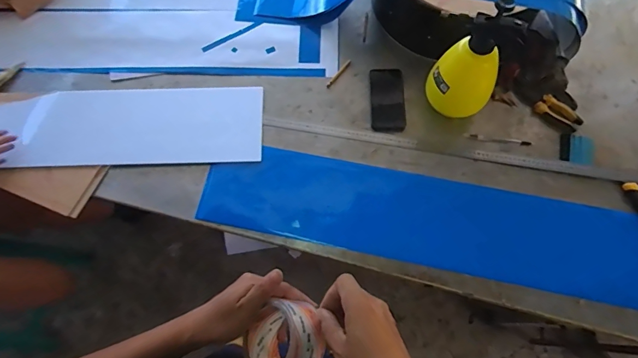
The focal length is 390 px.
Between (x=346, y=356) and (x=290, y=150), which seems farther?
(x=290, y=150)

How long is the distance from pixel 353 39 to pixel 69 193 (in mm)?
759

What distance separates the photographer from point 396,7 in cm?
93.3

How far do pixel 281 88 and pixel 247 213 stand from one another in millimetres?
315

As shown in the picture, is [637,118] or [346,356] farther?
[637,118]

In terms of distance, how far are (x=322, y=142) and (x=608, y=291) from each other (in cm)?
64.3

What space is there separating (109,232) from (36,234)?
0.225 meters

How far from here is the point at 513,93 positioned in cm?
94.2

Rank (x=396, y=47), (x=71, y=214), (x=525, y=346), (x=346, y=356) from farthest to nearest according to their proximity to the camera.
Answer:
(x=525, y=346), (x=396, y=47), (x=71, y=214), (x=346, y=356)

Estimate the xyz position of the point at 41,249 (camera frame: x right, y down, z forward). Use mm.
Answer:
(-980, 250, 1391)

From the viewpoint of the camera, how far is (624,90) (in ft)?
3.063

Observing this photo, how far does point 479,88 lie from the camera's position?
831 millimetres

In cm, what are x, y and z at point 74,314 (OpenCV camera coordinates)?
(-92.9, 51.6, 149.4)

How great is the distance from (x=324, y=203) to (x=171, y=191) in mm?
349

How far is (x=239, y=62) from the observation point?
985 mm

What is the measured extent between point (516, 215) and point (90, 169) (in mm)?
936

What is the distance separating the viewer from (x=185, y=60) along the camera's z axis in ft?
3.231

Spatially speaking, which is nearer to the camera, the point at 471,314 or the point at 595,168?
the point at 595,168

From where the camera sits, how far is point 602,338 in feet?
3.672

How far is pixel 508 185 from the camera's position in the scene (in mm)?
855

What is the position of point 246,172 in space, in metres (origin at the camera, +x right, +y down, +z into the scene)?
(-0.167, -0.015, 0.910)

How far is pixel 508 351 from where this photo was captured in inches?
55.21

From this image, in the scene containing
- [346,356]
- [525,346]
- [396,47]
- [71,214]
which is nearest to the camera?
[346,356]
